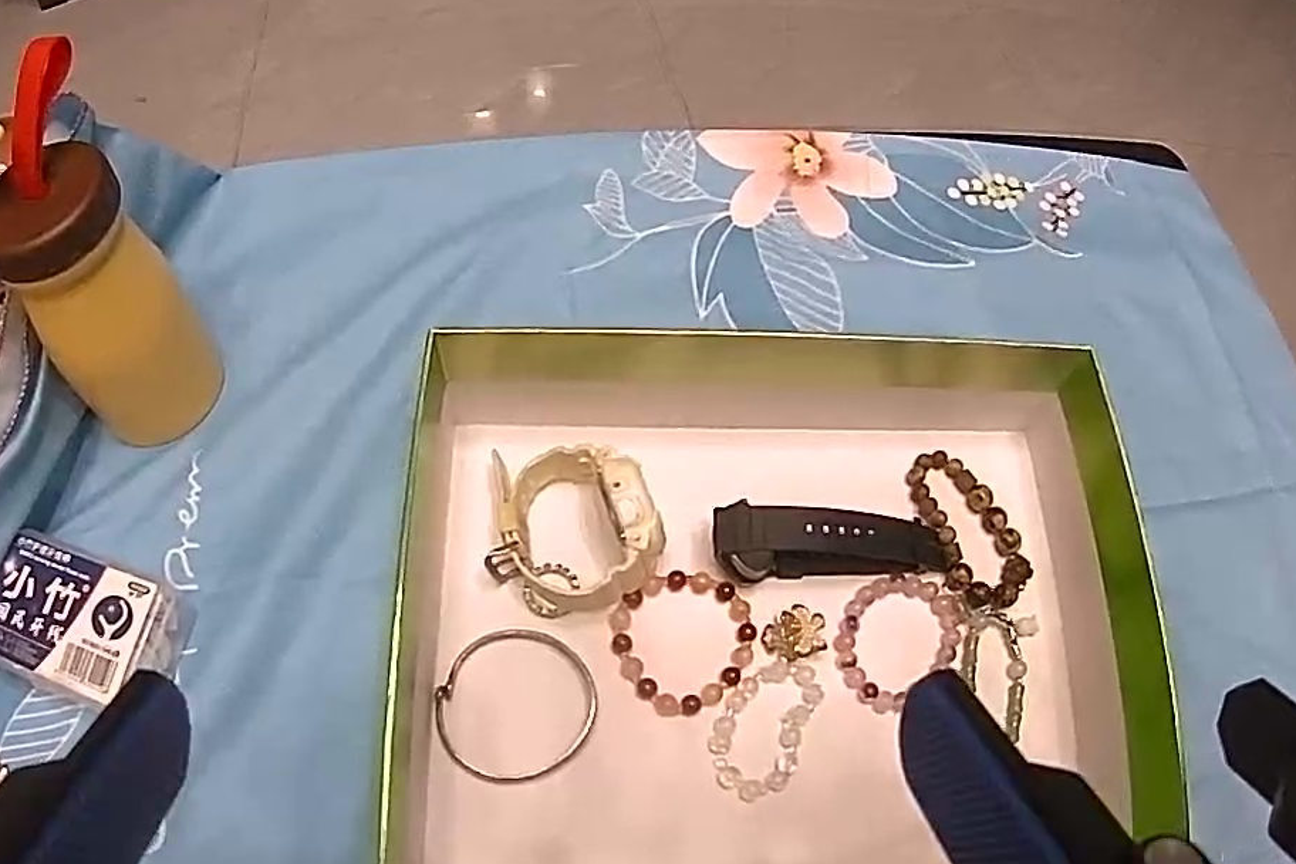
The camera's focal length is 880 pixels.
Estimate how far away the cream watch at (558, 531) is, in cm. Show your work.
Real size ≈ 6.6 cm
Opposite edges: (498, 538), (660, 520)
Apparent size = √((660 − 498)² + (538 − 520)²) = 163 px
Distance = focal length × real size ÷ apparent size = 880 × 6.6 ÷ 163 = 35.6 cm
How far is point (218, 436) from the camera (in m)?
0.39
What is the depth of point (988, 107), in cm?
118.0
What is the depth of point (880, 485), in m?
0.37
